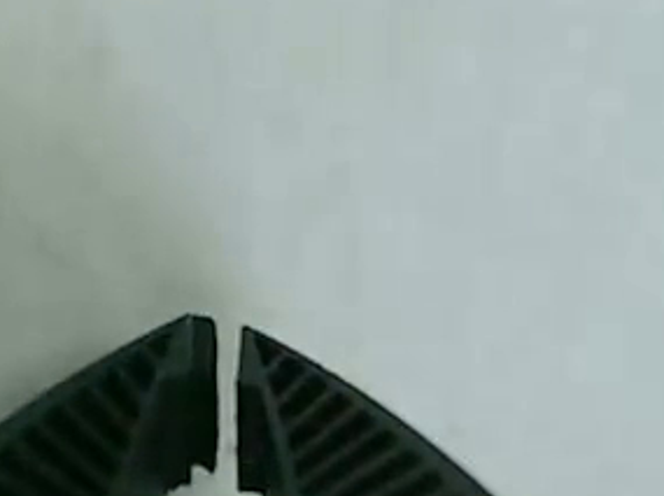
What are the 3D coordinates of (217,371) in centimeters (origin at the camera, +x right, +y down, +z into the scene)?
(-1.4, 1.5, 13.1)

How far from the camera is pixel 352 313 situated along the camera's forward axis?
0.136m

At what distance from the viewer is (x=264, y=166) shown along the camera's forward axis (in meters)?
0.135

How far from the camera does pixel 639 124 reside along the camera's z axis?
14.2 cm

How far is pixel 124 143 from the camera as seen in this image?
13.2 cm

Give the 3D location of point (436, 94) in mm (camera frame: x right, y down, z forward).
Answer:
(14, -20, 138)

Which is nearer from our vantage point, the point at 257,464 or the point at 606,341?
the point at 257,464

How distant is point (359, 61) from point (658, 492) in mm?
68

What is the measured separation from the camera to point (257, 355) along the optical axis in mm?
120

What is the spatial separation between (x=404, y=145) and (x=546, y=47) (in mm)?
23

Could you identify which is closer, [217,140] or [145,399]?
[145,399]

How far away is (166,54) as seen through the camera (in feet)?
0.436

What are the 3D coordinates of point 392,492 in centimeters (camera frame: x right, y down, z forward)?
(0.6, 2.3, 9.9)

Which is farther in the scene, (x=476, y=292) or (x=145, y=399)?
(x=476, y=292)

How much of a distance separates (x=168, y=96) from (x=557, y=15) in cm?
5.3

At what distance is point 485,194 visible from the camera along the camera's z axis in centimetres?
13.9

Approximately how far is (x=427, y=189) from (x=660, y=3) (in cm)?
4.1

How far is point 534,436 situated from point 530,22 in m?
0.055

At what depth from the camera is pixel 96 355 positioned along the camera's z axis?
13.1 centimetres

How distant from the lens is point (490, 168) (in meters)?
0.139

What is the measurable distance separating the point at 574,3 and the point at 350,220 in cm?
4.2
